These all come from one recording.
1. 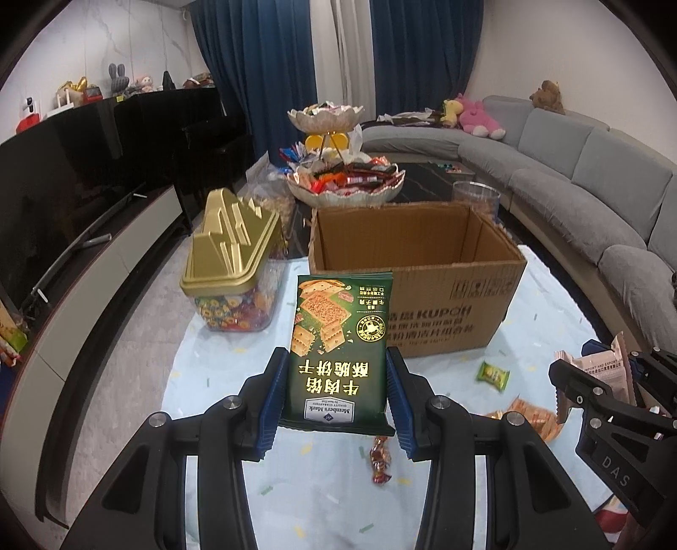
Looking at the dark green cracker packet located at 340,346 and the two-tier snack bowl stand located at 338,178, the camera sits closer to the dark green cracker packet.
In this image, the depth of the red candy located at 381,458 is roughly 21.9 centimeters.
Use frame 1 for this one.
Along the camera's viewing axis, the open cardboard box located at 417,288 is 23.9 centimeters out.
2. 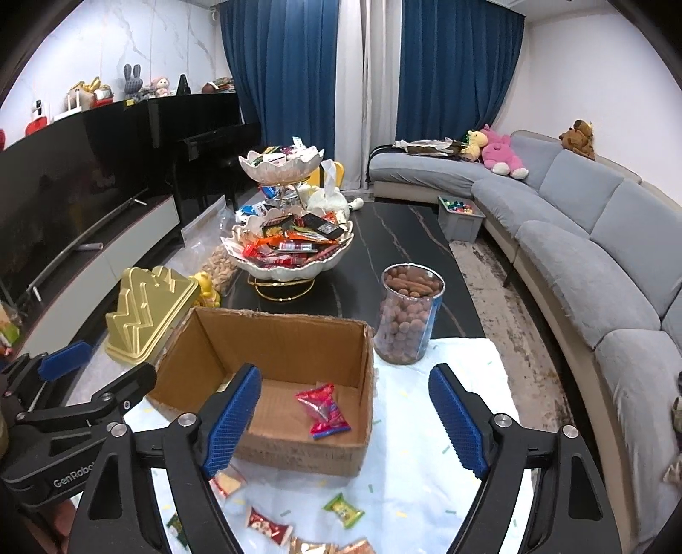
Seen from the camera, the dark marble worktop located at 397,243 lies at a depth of 75.3 centimeters.
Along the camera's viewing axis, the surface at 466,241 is 159.8 centimeters out.
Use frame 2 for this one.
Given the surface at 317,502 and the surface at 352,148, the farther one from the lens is the surface at 352,148.
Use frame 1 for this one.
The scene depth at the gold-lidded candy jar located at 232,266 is 32.4 centimeters.
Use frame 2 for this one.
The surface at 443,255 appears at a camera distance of 70.9 centimeters.
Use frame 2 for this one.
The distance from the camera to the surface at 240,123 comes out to 217.0 centimeters.
